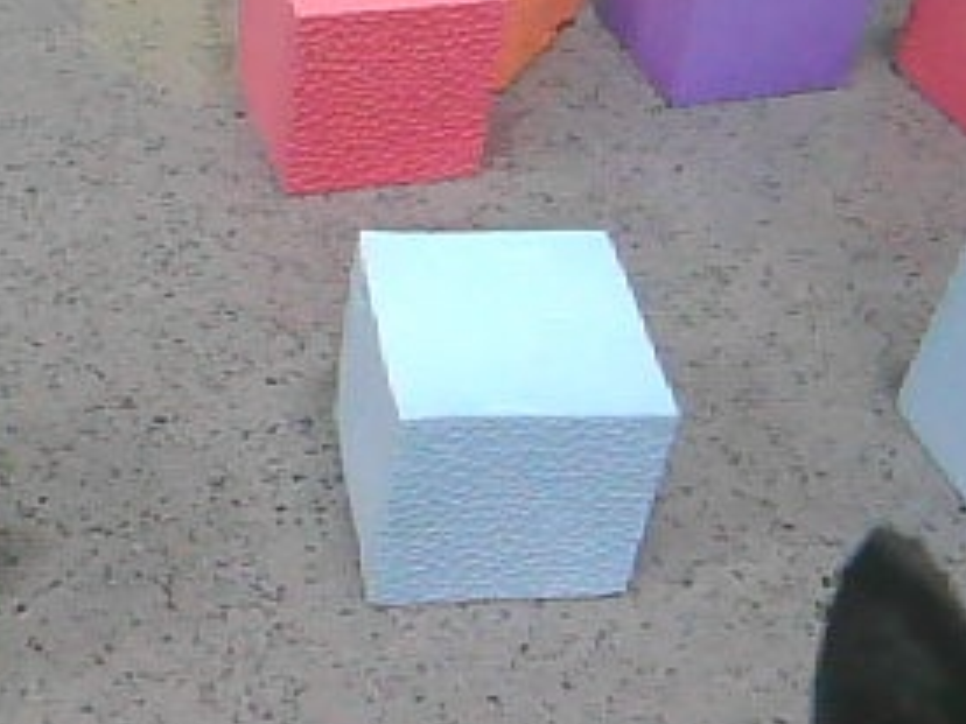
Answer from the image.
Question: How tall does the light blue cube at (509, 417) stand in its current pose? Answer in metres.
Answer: It stands 0.059 meters high.

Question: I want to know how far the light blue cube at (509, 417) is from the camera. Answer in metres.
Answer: It's about 0.347 meters away.

